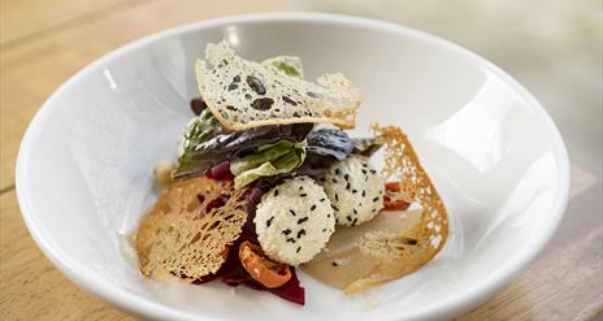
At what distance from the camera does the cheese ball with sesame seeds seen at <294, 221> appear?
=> In this image, the depth of the cheese ball with sesame seeds seen at <294, 221> is roughly 0.52 m.
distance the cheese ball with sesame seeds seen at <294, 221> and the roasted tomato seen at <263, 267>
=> As the crow flies, the cheese ball with sesame seeds seen at <294, 221> to the roasted tomato seen at <263, 267> is 0.02 m.
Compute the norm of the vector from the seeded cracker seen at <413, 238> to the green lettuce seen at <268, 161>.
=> The distance from the seeded cracker seen at <413, 238> to the green lettuce seen at <268, 161> is 0.08 m.
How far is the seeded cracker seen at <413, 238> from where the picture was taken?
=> In camera coordinates, the seeded cracker seen at <413, 238> has a depth of 0.55 m.
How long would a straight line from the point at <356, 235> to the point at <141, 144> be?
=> distance from the point at <356, 235> to the point at <141, 144> is roughly 0.13 m
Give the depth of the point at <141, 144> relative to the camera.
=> In camera coordinates, the point at <141, 144> has a depth of 0.62 m.
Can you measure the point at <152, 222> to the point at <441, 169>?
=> Taking depth into account, the point at <152, 222> and the point at <441, 169> are 0.14 m apart.
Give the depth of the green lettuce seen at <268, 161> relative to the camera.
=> Seen from the camera, the green lettuce seen at <268, 161> lies at a depth of 0.53 m.
